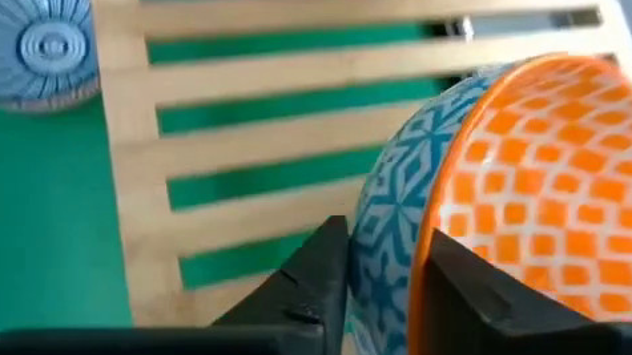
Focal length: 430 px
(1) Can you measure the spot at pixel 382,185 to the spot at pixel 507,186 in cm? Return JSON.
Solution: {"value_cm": 7.2}
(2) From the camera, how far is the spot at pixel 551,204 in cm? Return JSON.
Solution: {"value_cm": 14.7}
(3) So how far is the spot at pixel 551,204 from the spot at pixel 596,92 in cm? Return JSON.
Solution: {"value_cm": 4.1}
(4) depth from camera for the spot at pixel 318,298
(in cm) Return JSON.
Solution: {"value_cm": 6.6}
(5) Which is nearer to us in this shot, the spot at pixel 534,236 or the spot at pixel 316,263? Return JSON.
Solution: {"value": "spot at pixel 316,263"}
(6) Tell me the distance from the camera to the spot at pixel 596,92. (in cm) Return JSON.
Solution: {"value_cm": 12.6}
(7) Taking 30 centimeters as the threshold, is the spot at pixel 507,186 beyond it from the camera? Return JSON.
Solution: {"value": false}
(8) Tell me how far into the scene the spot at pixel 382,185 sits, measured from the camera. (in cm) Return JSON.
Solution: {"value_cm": 9.7}
